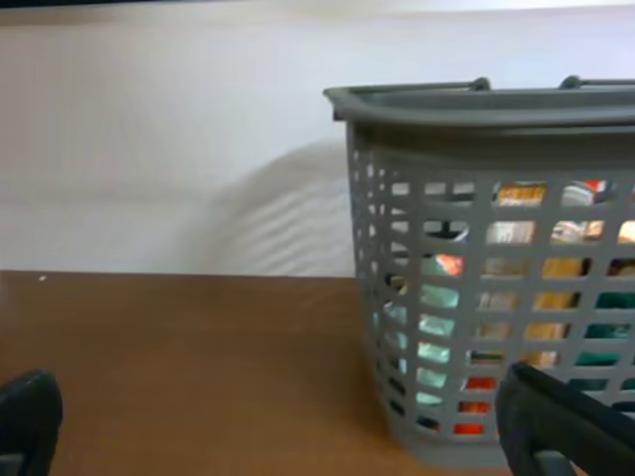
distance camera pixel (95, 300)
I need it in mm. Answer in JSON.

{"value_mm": 579}

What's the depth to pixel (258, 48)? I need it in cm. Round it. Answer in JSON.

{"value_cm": 54}

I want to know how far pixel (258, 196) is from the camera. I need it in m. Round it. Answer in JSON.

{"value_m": 0.61}

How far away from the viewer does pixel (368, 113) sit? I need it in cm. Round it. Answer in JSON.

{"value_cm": 23}

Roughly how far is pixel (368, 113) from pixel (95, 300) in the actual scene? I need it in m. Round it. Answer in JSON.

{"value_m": 0.51}

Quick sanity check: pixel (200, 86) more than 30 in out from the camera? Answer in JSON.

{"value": false}

